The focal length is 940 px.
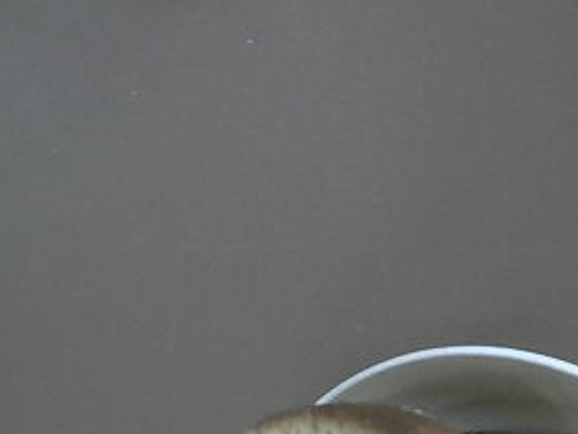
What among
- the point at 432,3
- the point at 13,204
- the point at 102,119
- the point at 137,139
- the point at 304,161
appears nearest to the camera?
the point at 432,3

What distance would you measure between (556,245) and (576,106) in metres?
0.034

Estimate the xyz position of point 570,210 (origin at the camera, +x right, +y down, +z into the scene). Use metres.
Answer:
(0.067, -0.002, 0.220)

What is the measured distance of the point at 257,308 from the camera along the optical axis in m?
0.313

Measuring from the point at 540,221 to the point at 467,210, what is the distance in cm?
2.4

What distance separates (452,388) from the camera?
0.214 meters

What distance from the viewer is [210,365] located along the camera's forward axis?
330 millimetres

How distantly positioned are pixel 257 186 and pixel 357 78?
0.056 m

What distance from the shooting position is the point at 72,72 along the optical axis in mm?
438

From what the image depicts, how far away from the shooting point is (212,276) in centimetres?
33.5

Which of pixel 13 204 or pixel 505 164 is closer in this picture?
pixel 505 164

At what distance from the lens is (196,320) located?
0.340 metres

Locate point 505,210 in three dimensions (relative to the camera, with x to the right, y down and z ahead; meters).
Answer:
(0.055, -0.002, 0.235)

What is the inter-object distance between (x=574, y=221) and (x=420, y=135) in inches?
2.33

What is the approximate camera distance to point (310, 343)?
0.289 metres

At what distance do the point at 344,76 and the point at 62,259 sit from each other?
189mm

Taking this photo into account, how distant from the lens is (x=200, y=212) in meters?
0.345

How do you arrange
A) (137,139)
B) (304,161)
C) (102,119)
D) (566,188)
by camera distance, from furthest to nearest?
(102,119) > (137,139) > (304,161) > (566,188)

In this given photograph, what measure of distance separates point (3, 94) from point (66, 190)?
0.093 metres

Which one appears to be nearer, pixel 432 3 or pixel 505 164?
pixel 505 164

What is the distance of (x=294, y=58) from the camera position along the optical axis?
312 mm

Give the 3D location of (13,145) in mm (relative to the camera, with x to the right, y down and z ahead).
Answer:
(-132, -34, 480)

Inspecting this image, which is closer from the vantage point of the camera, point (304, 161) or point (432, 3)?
point (432, 3)
